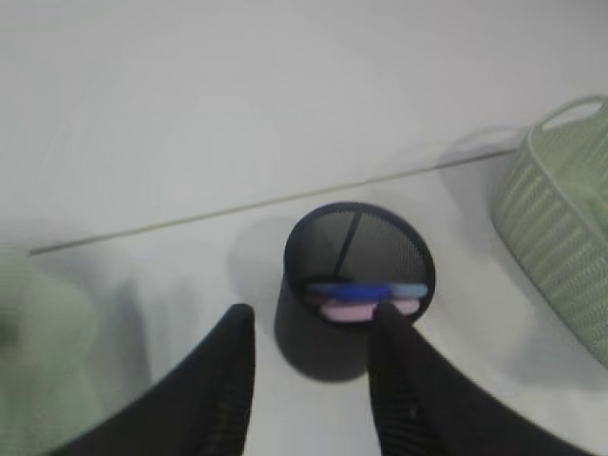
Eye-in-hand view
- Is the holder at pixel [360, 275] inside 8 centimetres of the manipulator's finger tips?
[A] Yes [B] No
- [B]
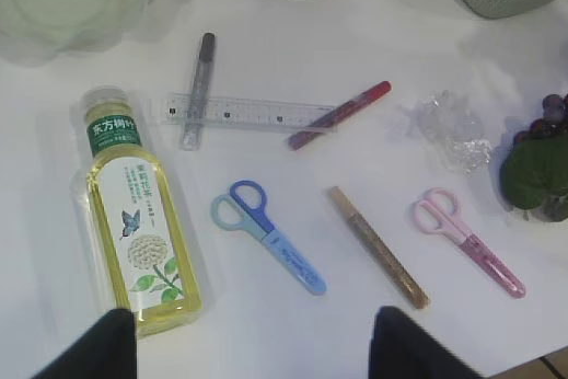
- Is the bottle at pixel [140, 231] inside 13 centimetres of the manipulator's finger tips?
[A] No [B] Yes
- [A]
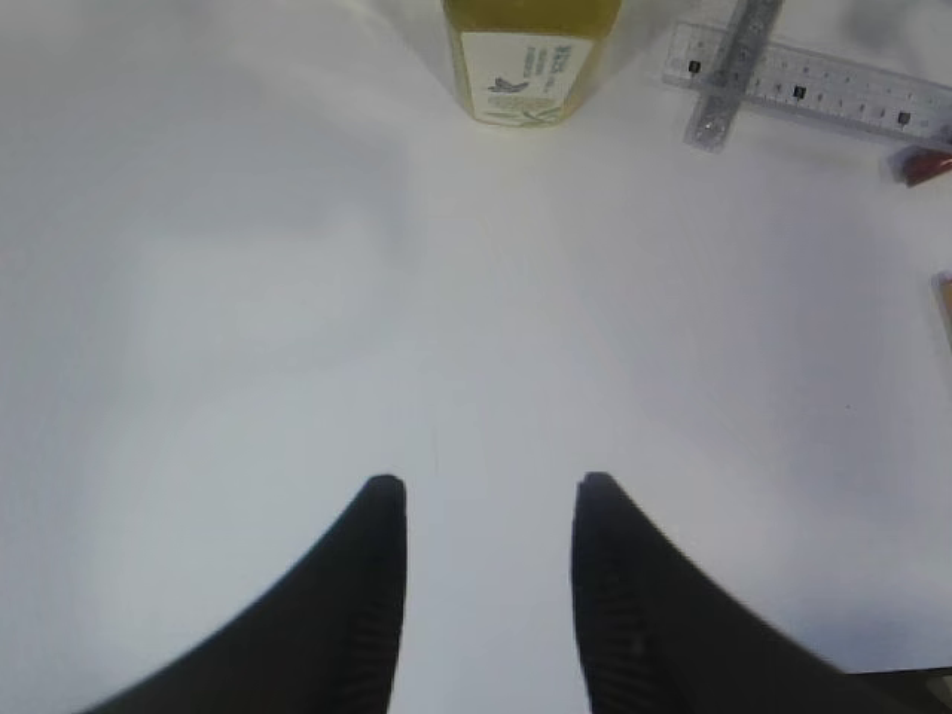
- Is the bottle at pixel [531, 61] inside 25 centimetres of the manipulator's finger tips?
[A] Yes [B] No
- [A]
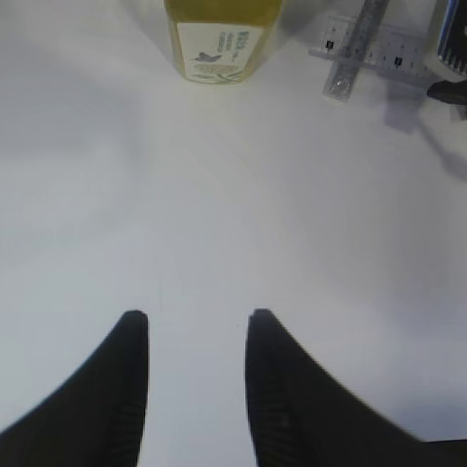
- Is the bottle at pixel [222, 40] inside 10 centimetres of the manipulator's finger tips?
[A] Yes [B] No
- [B]
